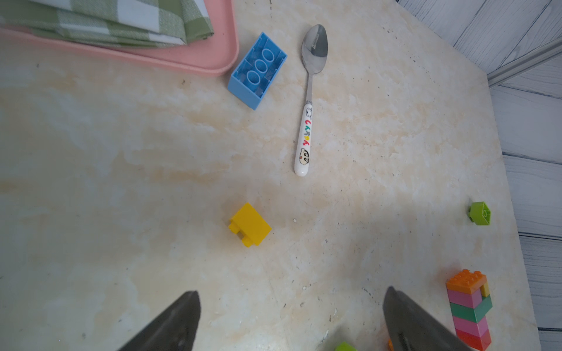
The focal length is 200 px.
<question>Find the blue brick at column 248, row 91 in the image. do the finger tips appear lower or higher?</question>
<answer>Lower.</answer>
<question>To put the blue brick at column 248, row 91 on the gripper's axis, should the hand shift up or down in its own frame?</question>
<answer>Up.</answer>
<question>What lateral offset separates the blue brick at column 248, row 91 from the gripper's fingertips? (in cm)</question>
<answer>Left: 4 cm.</answer>
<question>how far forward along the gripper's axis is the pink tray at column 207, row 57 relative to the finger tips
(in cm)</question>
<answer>Approx. 15 cm.</answer>
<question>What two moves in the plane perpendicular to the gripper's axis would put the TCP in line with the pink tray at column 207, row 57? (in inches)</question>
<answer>Left: 3 in, up: 4 in.</answer>
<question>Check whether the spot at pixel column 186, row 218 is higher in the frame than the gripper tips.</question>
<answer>Yes.</answer>
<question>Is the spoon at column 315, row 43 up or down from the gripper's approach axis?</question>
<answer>Up.</answer>
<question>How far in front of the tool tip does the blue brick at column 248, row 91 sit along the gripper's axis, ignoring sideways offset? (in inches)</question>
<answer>Approx. 5 in.</answer>
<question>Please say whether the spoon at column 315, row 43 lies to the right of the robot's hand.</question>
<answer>Yes.</answer>
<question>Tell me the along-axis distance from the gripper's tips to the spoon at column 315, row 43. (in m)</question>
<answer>Approx. 0.23 m.</answer>
